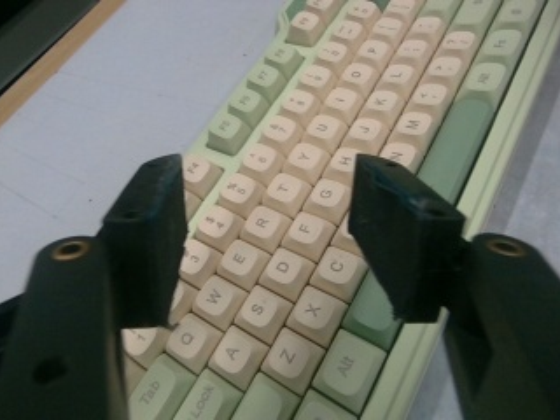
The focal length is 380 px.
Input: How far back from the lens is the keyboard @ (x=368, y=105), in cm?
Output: 18.6 cm
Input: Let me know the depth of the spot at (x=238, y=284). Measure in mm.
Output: 156 mm
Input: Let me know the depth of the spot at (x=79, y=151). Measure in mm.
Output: 279 mm
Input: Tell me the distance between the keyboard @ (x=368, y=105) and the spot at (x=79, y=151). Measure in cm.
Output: 21.7 cm
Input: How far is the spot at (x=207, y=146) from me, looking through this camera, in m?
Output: 0.200 m
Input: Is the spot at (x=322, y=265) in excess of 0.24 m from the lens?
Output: no
